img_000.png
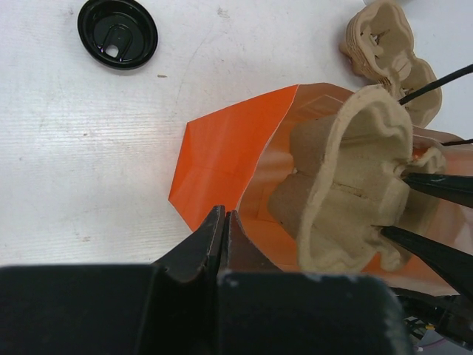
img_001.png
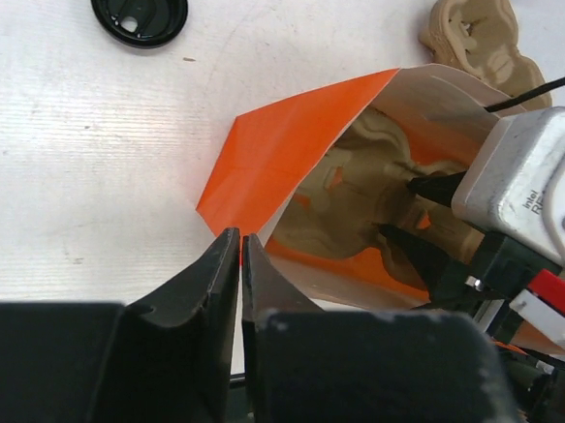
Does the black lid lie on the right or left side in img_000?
Left
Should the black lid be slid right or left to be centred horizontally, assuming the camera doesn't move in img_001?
Right
